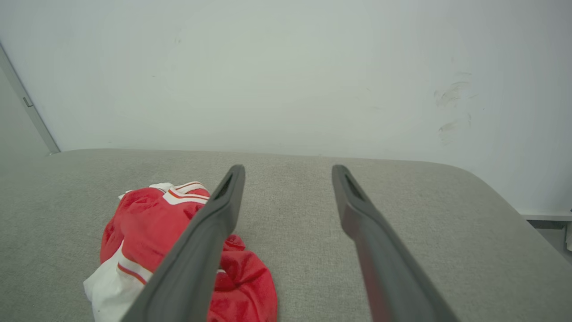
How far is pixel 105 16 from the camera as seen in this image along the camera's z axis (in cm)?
59.1

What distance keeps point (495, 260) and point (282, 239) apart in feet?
0.899

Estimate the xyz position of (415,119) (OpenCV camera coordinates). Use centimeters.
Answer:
(36.8, -11.0, 60.7)

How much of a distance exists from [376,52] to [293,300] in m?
0.570

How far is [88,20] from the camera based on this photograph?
0.602 metres

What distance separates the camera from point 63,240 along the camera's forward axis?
0.971 feet

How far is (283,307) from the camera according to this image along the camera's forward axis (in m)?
0.222

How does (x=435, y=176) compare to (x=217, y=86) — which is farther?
(x=217, y=86)

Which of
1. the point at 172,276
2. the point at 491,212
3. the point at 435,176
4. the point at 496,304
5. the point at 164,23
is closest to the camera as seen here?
the point at 172,276

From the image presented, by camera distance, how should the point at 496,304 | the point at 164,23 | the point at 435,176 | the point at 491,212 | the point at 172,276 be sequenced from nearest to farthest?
the point at 172,276 < the point at 496,304 < the point at 491,212 < the point at 435,176 < the point at 164,23

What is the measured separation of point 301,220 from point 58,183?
0.504 metres

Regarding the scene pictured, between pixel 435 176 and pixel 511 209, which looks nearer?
pixel 511 209

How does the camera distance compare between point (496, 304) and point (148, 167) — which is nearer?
point (496, 304)

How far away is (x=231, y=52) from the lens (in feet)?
1.942

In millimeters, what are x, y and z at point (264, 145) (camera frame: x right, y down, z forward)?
(-64, -43, 708)

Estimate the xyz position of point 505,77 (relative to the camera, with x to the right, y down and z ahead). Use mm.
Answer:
(560, -205, 523)

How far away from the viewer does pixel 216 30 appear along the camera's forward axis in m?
0.572

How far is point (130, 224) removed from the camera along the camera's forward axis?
22.6cm

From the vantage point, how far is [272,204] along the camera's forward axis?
35.1 centimetres

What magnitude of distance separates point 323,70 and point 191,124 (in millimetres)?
442

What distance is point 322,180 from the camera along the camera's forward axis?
41.0 centimetres

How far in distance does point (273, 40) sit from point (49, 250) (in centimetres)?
59.7
